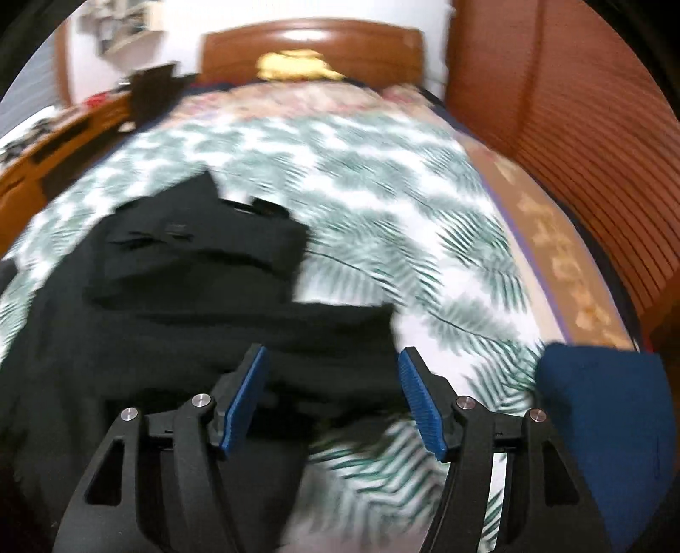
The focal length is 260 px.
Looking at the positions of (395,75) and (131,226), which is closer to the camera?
(131,226)

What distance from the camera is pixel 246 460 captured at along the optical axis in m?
0.147

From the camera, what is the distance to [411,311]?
0.257 metres

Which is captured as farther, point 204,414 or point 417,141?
point 417,141

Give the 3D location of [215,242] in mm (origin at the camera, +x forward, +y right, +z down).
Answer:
(291, -140, -49)

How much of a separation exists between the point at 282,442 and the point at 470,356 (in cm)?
18.0

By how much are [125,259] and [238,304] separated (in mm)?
222

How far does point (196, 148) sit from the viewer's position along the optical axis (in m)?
0.561

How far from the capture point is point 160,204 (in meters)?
0.340

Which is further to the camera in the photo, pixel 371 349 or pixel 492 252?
pixel 492 252

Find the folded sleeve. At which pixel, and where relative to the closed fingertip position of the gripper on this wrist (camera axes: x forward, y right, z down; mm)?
(340, 332), offset (69, 5, 1)

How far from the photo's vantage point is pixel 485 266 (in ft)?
0.933

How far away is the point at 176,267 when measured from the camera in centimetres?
21.5

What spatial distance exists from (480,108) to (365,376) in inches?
44.59

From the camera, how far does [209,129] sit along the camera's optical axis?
0.690m

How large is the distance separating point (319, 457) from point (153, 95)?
5.221ft

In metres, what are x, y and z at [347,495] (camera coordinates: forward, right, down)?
(0.139, 0.011, 0.149)

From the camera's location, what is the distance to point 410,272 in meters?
0.289

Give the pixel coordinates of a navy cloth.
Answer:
(603, 426)
